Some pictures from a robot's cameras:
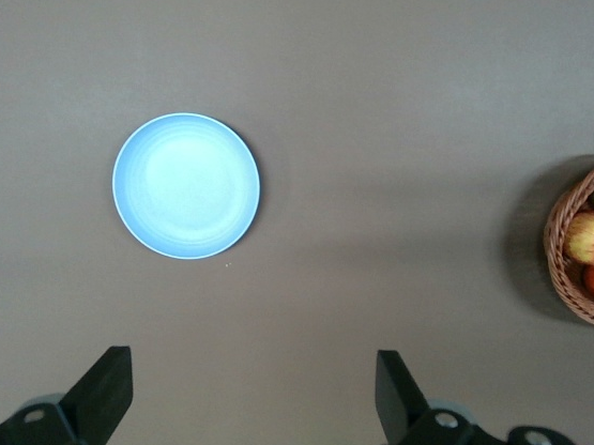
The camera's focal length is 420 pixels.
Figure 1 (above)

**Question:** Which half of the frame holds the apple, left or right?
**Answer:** Right

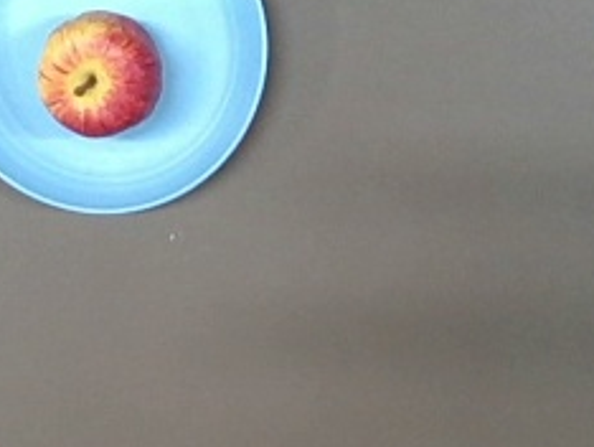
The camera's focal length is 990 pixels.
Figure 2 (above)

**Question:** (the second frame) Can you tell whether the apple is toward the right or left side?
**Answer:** Left

